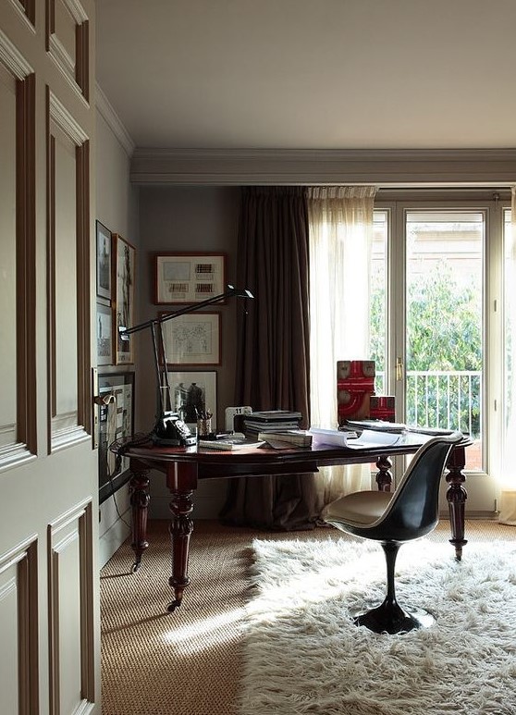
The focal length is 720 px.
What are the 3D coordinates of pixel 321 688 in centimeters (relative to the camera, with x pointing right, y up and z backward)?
(21, -110, -240)

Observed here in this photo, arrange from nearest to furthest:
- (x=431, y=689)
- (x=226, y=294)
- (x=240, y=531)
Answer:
(x=431, y=689)
(x=226, y=294)
(x=240, y=531)

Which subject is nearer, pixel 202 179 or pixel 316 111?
pixel 316 111

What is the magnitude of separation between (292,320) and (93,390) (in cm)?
308

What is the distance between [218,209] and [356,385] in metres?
1.76

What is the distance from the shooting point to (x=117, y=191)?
434 centimetres

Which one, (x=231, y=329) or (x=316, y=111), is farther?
(x=231, y=329)

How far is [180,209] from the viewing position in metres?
5.07

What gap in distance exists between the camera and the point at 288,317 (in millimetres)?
4938

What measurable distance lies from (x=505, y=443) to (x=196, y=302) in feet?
7.73

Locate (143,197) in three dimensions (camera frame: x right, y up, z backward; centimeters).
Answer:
(-80, 112, -506)

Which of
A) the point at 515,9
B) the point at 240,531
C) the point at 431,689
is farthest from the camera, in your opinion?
the point at 240,531

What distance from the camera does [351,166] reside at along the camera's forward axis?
480cm

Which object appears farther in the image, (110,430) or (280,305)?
(280,305)

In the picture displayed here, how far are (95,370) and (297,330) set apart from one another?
302 centimetres

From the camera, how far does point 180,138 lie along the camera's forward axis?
450 centimetres

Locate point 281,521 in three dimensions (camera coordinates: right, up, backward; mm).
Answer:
(155, -1077, -4758)

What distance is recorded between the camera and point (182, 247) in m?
5.06

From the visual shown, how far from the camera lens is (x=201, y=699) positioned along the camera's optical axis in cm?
238

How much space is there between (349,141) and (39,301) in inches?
135

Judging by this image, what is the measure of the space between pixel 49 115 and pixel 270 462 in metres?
1.86

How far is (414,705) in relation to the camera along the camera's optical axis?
228cm

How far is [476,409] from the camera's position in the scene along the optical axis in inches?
203
